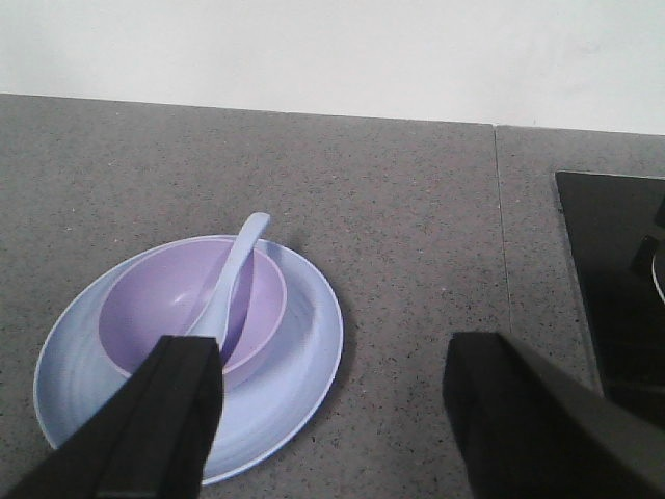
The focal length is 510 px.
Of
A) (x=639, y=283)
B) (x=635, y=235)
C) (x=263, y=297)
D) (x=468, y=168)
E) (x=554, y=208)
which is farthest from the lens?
(x=468, y=168)

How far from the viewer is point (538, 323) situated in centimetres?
42.4

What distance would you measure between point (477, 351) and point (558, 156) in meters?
0.562

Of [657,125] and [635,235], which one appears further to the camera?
[657,125]

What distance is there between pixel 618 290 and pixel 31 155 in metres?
0.671

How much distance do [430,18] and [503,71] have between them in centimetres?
10.9

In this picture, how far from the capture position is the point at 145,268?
412mm

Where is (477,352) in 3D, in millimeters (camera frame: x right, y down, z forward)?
(30, 24, 107)

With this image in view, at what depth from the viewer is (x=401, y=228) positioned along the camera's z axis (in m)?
0.520

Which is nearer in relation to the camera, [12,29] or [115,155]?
[115,155]

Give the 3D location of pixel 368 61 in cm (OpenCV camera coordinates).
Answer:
(4.5, -21.7, 64.2)

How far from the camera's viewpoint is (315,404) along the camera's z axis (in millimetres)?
346

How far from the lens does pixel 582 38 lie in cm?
57.8

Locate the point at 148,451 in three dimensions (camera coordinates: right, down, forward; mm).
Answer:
(-27, 32, 76)

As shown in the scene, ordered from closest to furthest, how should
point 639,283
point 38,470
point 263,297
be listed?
point 38,470
point 263,297
point 639,283

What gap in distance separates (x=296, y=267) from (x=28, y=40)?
1.832 ft

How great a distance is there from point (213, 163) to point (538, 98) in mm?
403

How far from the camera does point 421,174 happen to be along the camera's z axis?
23.20 inches

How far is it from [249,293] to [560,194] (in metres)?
0.344

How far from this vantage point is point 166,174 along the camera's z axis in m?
0.608

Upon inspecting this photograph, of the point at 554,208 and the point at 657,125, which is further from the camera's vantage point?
the point at 657,125

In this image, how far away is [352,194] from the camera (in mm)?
564

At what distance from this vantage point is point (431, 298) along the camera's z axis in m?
0.448
